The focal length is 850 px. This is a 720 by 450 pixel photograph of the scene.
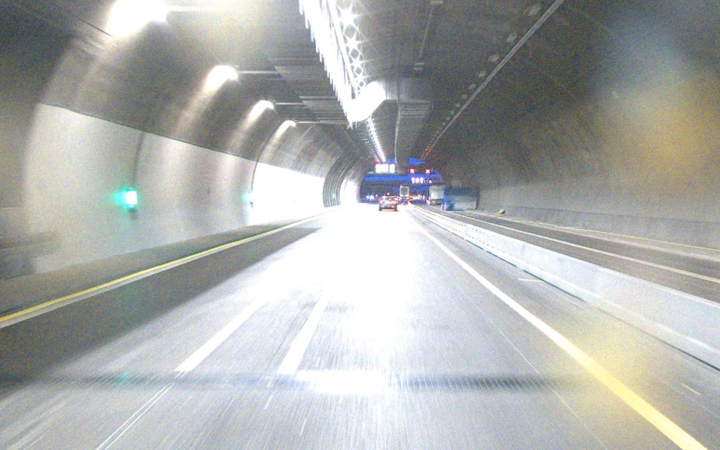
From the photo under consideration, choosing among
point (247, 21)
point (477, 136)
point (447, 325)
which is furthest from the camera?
point (477, 136)

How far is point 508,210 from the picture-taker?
6962 cm

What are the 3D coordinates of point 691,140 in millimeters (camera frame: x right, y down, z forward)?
(10884, -2618, 27291)

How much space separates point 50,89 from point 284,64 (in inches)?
395

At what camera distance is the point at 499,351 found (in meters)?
8.55

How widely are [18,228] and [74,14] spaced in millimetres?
3726

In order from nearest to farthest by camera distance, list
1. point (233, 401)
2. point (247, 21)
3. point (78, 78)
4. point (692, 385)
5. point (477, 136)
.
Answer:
point (233, 401) → point (692, 385) → point (78, 78) → point (247, 21) → point (477, 136)

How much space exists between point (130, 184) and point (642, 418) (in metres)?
17.8

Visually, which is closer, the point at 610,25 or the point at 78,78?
the point at 78,78

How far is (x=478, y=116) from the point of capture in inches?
2329

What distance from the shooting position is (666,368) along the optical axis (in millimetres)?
7681

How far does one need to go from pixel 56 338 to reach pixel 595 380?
5.73 meters

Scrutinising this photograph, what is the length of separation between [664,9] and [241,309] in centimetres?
1569

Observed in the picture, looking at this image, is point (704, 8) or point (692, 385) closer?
point (692, 385)

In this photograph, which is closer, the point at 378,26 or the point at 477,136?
the point at 378,26

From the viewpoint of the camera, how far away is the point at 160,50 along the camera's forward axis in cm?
1972

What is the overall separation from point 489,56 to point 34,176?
86.8 ft

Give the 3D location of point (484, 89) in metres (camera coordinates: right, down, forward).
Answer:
(7.06, -7.27, 47.38)

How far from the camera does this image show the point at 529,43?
3312 centimetres

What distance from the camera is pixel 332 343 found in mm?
9020

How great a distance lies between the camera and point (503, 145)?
204 ft

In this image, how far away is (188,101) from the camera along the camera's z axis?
24694 mm

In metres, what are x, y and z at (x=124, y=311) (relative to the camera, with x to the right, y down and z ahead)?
(-3.16, 1.11, 11.60)
